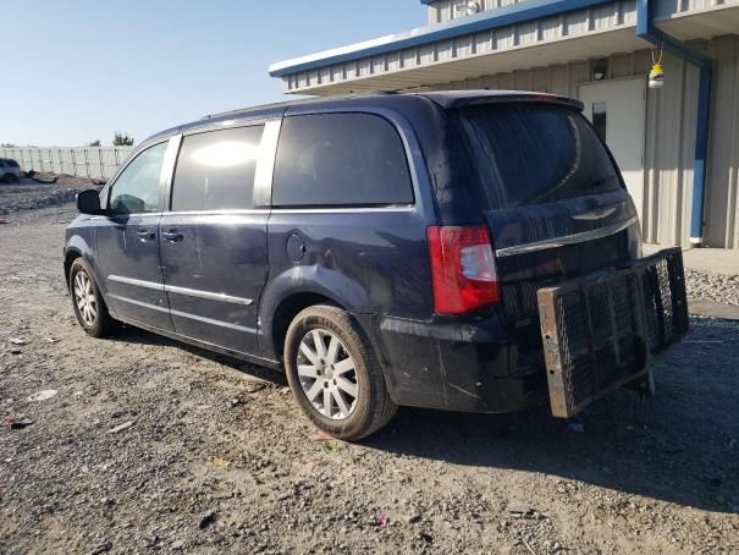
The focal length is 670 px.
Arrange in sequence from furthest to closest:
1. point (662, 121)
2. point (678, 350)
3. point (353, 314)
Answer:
point (662, 121) > point (678, 350) > point (353, 314)

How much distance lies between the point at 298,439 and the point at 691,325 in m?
3.73

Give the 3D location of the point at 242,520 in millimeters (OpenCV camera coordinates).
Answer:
(-596, 1138, 3142)

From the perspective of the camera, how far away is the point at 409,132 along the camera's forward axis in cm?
343

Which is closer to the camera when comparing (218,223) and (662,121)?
(218,223)

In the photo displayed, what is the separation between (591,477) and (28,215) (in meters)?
23.6

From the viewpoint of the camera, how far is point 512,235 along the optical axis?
10.6 feet

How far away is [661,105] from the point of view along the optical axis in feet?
31.2

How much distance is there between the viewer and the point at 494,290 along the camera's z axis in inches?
125

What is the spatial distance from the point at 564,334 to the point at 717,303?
416 centimetres

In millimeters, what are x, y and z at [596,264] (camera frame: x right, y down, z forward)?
(1247, -70, 3668)

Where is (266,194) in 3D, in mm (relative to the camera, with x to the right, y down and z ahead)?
(-633, -509, 4130)

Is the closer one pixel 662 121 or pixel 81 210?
pixel 81 210

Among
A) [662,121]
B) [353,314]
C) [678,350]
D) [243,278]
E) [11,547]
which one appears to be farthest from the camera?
[662,121]

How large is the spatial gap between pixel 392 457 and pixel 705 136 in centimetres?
743

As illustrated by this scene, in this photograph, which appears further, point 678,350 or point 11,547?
point 678,350

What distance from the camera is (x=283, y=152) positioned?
4098mm

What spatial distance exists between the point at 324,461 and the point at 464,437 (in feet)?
2.79

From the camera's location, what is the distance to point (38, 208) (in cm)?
2537

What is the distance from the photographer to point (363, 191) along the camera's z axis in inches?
143

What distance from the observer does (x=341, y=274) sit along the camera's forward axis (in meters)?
3.64

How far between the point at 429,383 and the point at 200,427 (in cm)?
166

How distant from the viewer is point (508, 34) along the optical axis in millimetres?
9231
